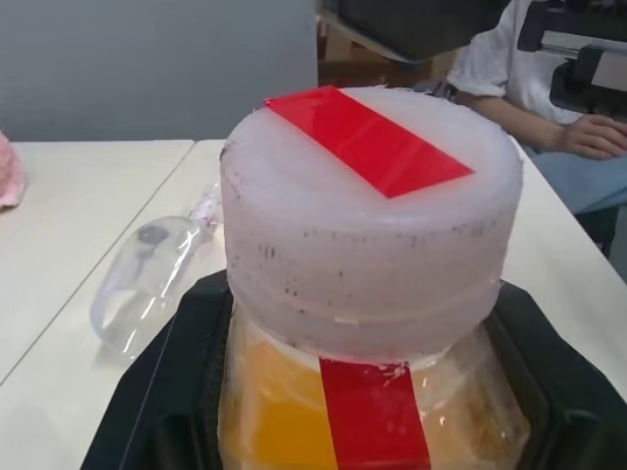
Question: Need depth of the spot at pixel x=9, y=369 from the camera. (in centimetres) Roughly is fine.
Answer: 27 centimetres.

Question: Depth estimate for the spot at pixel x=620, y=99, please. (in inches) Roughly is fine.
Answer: 4 inches.

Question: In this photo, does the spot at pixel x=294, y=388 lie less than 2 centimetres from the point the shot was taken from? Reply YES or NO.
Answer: NO.

